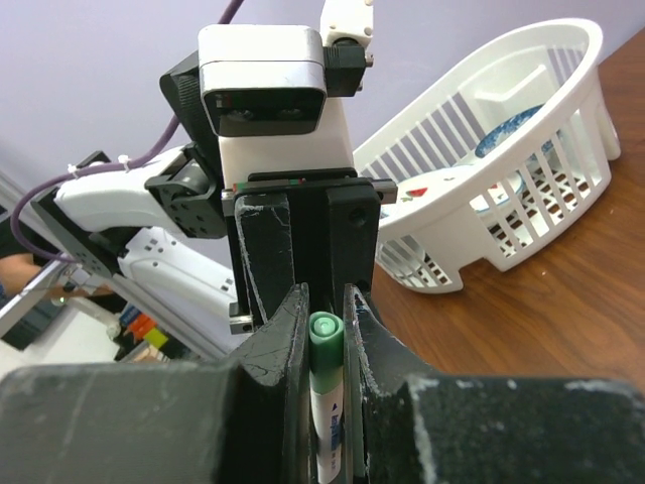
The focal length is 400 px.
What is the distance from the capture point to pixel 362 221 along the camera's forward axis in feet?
0.549

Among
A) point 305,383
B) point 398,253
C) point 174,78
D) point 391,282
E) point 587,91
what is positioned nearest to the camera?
point 305,383

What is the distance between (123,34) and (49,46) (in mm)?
104

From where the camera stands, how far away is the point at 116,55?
0.586m

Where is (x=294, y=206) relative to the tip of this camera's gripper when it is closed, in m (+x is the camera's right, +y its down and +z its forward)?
(-0.014, -0.036, 0.020)

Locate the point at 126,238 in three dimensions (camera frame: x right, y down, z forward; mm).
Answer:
(-238, -11, 458)

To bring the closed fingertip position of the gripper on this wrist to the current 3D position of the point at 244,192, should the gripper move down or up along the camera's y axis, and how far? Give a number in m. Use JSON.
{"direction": "up", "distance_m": 0.041}

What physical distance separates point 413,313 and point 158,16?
0.567 m

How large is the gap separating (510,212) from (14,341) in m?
2.992

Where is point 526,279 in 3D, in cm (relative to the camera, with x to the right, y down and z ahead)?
(22.8, 3.7, 45.8)

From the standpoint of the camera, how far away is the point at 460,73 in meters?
0.648

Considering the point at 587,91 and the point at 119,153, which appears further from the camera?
the point at 119,153

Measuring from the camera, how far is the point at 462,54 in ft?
2.217

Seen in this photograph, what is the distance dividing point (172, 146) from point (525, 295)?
539mm

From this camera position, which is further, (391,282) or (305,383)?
(391,282)

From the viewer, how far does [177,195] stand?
11.45 inches

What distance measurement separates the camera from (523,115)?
57.6 cm

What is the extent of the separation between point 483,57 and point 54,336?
3041 millimetres

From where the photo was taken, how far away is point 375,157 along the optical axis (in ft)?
2.245

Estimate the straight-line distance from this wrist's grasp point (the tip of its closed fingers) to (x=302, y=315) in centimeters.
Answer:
3.6

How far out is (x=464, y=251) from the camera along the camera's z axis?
0.458m

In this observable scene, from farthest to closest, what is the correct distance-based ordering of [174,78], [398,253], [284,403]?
[398,253] > [174,78] > [284,403]

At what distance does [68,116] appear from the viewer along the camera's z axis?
1.984 ft

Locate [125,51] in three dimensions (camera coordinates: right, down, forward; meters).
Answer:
(-0.307, -0.294, 0.586)

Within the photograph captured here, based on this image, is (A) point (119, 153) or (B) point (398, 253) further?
(A) point (119, 153)

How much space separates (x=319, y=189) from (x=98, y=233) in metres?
0.372

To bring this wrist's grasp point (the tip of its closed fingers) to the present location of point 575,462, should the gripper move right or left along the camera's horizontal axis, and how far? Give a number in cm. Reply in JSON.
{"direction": "right", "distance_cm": 2.0}
